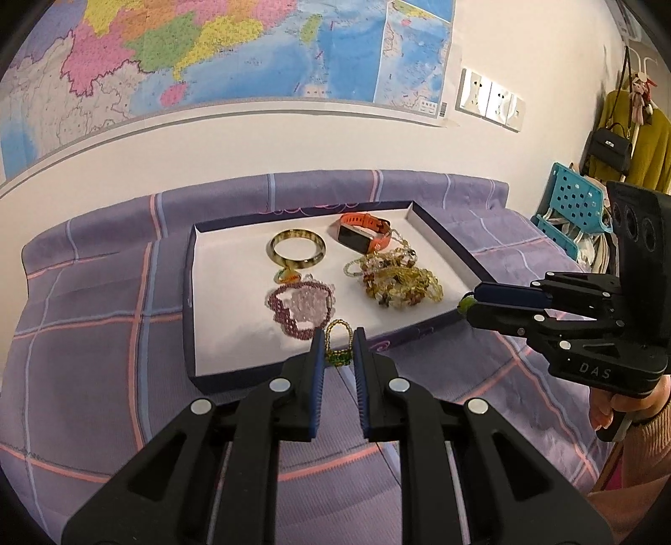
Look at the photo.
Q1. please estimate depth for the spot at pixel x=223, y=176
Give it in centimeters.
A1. 31.8 centimeters

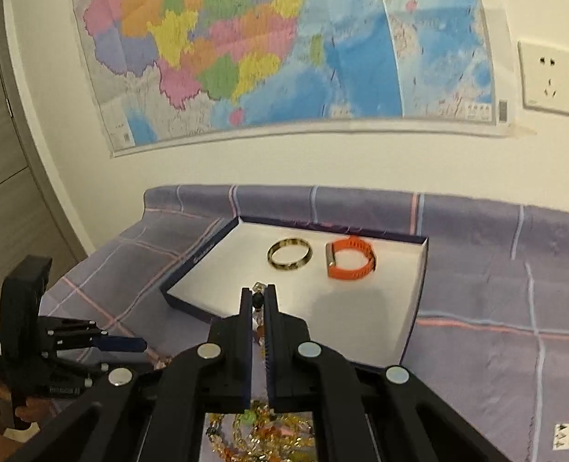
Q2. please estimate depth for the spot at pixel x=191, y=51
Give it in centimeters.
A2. 41.7 centimeters

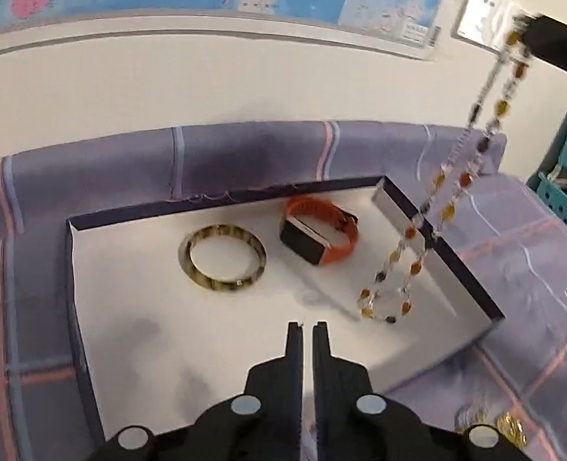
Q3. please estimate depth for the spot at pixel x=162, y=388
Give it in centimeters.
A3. 19.1 centimeters

